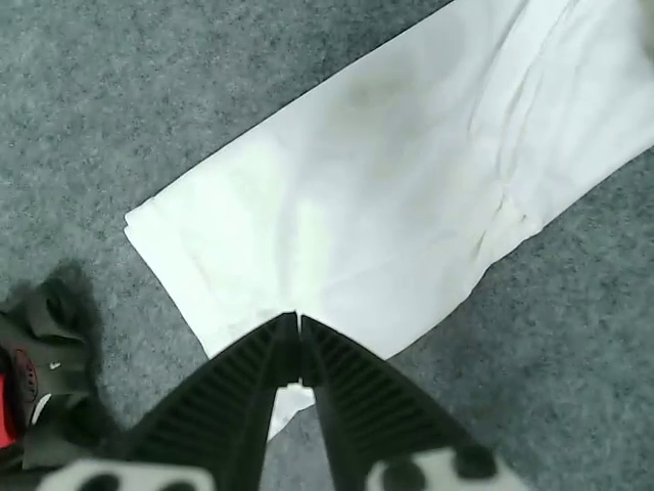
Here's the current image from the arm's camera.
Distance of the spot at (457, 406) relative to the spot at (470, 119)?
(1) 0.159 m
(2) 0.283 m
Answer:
1
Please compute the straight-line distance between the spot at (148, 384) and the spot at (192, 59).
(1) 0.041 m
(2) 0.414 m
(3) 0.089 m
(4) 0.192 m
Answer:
4
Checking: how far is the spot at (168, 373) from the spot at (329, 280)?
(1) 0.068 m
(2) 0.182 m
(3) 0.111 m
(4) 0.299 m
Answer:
3
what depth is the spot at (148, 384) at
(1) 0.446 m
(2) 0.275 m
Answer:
2
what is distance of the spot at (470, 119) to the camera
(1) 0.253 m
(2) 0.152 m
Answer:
1
